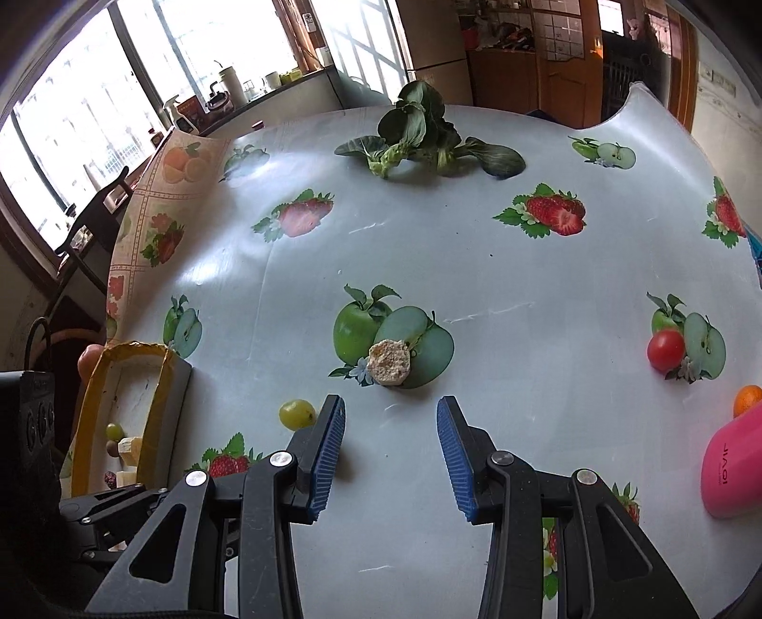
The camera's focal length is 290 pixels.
> What's the pale crumbly chunk at pixel column 387, row 357's width? Tell me briefly.
Something like 1.1 inches.
> Estimate depth: the pale crumbly chunk at pixel column 387, row 357. Answer in a sentence.
The camera is 7.5 inches from the pale crumbly chunk at pixel column 387, row 357.
> Could you estimate how far the green grape at pixel column 297, row 413 is from the camera? Tell me briefly.
Roughly 7.3 inches from the viewpoint.
